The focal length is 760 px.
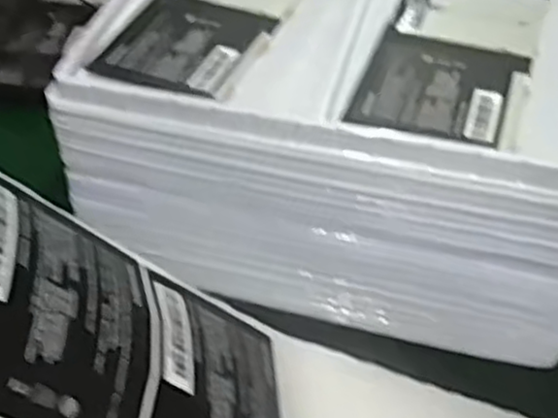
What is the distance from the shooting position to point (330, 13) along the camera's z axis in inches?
19.59

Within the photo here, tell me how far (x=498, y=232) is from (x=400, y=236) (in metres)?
0.055

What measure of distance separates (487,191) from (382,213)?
0.062 meters

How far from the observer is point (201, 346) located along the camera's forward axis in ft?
0.937

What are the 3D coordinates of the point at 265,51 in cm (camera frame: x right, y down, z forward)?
(-0.9, -9.8, 47.0)

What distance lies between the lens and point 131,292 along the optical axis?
0.872ft

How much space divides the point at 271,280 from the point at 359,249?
7.1cm

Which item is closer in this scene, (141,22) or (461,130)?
(461,130)

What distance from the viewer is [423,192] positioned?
42.7 cm

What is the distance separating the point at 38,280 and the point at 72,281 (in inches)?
0.56

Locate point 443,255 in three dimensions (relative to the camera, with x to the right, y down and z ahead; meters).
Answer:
(0.098, 0.027, 0.460)

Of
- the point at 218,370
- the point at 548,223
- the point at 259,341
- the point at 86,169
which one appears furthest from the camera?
the point at 86,169

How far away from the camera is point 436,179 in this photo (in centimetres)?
41.7

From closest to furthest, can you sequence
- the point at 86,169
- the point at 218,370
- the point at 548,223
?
the point at 218,370 → the point at 548,223 → the point at 86,169

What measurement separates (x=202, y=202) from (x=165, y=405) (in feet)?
0.732

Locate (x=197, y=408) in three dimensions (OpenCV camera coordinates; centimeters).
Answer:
(-2.9, 7.1, 26.9)

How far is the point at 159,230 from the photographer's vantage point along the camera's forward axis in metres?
0.495

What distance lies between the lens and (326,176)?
434mm

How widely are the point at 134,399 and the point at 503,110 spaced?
11.02 inches

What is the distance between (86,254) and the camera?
10.07 inches

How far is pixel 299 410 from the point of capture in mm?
331

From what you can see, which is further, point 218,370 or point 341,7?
point 341,7

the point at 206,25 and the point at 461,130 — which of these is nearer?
the point at 461,130
